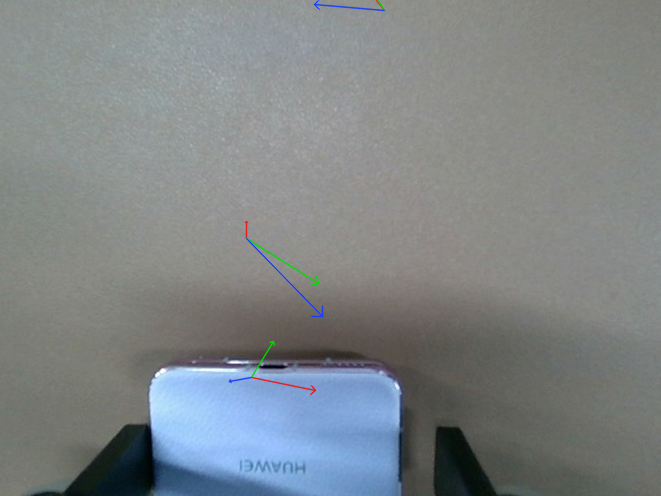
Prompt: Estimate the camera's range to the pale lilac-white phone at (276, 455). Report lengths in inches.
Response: Depth: 5.3 inches.

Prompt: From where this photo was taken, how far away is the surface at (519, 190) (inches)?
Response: It's about 6.0 inches away.

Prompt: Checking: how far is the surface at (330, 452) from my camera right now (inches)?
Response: About 5.3 inches.

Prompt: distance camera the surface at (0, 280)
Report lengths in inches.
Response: It's 6.0 inches away.

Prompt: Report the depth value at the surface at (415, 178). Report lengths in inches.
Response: Estimated at 6.0 inches.

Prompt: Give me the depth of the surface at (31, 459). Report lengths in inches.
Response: Estimated at 6.1 inches.

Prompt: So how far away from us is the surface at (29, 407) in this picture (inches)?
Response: 6.1 inches.

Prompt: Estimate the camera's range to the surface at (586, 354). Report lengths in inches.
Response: Close to 6.1 inches.

